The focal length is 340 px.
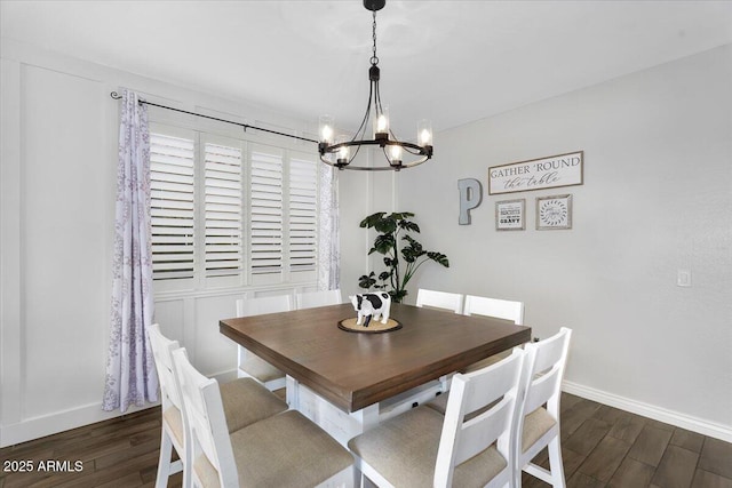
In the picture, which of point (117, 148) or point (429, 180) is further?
point (429, 180)

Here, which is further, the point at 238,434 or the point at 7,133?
the point at 7,133

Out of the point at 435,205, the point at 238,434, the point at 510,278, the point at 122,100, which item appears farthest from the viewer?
the point at 435,205

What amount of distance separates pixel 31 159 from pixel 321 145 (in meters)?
2.13

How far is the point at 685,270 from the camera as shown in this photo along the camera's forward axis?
2492mm

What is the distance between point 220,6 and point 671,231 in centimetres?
348

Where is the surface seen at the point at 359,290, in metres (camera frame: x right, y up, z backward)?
(-0.08, -0.63, -4.56)

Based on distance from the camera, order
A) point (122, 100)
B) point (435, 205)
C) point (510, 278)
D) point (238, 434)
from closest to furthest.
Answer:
point (238, 434) < point (122, 100) < point (510, 278) < point (435, 205)

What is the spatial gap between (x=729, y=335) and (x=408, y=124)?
3.27m

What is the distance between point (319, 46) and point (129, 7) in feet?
3.73

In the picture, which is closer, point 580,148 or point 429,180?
point 580,148

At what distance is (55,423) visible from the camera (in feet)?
7.95

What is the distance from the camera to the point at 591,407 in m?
2.78

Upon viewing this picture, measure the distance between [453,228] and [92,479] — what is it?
3671 mm

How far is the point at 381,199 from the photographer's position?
461 cm

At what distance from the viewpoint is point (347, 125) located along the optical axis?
13.1 feet

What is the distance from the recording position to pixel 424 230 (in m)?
4.33

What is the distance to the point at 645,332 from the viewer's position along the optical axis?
8.74 ft

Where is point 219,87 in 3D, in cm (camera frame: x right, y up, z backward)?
(-131, 140, -301)

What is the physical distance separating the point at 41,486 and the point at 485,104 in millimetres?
4344

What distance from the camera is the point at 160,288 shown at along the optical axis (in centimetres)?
290

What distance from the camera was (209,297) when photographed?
10.4 feet

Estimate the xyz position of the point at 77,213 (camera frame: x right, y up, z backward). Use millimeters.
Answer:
(-2156, 231, -2520)
